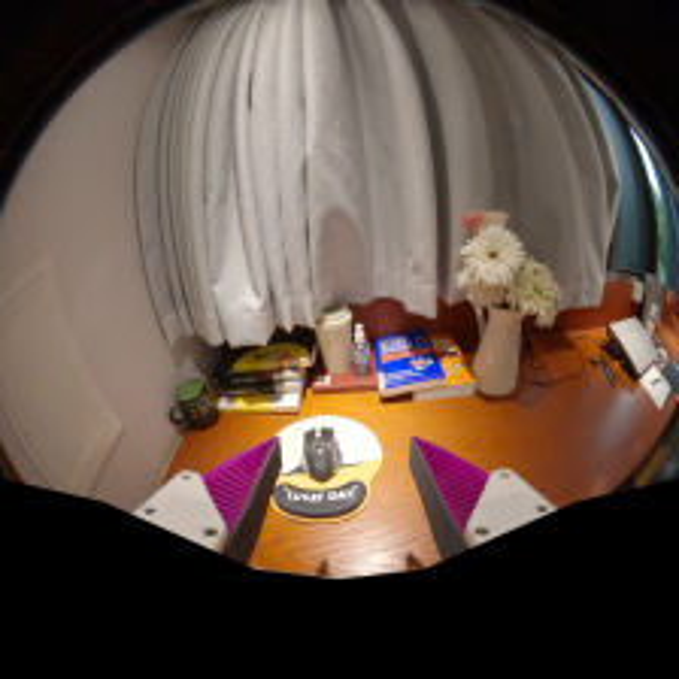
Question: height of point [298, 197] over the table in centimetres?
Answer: 44 centimeters.

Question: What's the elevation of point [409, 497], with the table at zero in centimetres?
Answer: 0 centimeters.

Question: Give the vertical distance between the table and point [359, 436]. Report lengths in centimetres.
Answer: 0 centimeters.

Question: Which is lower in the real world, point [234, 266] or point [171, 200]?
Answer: Point [234, 266].

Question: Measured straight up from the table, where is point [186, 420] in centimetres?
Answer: 4 centimeters.

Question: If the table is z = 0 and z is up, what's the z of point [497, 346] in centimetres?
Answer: 13 centimeters.

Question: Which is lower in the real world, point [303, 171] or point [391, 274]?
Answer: Point [391, 274].

